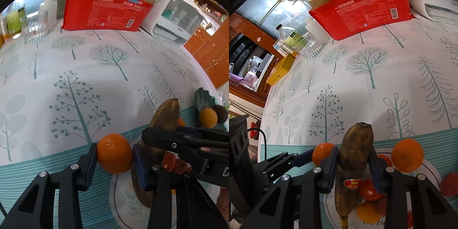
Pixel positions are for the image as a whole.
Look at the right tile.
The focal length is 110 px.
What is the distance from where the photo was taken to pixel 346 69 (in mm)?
228

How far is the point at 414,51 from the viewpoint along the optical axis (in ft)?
0.518

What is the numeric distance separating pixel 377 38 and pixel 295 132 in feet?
1.058

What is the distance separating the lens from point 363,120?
168 millimetres

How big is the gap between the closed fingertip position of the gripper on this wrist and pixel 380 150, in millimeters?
43

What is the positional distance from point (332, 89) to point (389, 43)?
0.579 ft

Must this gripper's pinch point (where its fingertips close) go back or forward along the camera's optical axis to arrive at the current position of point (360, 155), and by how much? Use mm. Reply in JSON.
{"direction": "back", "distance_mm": 35}

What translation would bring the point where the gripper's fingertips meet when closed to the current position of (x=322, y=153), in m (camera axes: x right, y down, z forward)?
(-0.042, 0.008, 0.013)

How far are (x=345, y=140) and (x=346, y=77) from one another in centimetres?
15.9

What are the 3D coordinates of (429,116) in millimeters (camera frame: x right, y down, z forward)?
(121, 2, 117)

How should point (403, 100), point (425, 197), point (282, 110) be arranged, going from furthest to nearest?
point (282, 110) > point (403, 100) > point (425, 197)

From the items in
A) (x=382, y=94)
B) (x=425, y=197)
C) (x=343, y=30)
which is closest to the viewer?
(x=425, y=197)

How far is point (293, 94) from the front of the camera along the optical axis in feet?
1.032

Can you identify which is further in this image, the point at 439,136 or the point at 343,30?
the point at 343,30

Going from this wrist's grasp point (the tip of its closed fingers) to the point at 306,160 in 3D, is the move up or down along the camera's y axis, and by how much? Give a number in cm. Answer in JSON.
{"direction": "down", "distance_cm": 2.8}

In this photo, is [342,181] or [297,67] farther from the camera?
[297,67]

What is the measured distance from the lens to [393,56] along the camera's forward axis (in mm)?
180

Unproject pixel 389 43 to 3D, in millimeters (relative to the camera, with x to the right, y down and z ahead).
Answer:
(104, -172, 197)

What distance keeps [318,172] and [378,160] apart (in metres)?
0.054

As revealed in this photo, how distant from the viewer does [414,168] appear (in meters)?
0.089

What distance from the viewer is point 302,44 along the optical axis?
0.977 feet

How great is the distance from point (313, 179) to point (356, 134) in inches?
1.97

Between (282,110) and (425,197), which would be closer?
(425,197)

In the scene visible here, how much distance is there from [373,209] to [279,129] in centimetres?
32.2

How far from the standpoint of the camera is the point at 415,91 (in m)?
0.139

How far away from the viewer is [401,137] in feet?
0.429

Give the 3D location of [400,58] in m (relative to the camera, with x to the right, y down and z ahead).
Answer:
(0.109, -0.115, 0.171)
